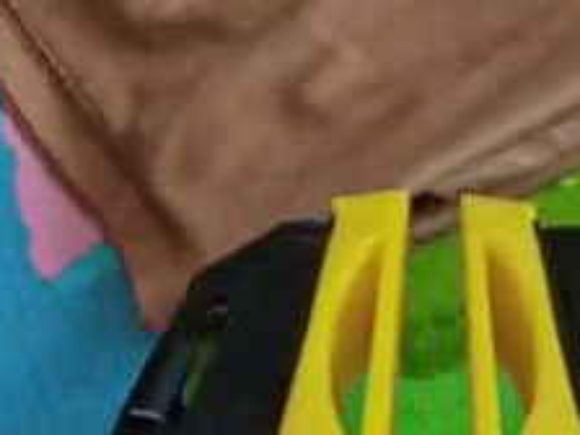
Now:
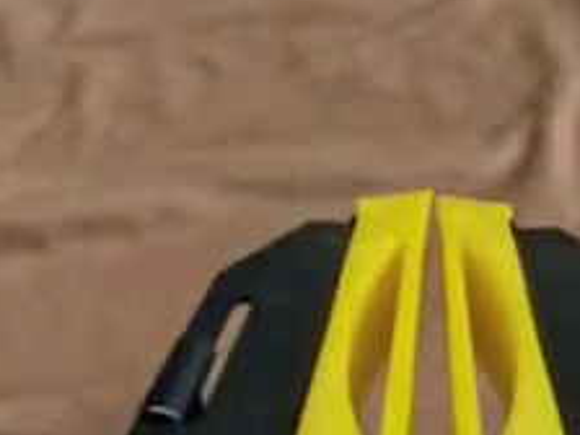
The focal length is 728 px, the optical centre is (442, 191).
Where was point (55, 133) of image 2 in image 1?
[147, 94]
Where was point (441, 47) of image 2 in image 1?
out of view
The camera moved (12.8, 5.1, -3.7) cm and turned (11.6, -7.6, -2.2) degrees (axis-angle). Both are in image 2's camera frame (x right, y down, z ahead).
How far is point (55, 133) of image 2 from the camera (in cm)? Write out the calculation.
Same point in image 1: (147, 94)
Lens distortion: too large to triangulate
Depth ≈ 38.7 cm
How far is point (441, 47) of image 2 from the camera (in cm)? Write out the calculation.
Same point in image 1: out of view, so can't triangulate
Depth ≈ 39.7 cm
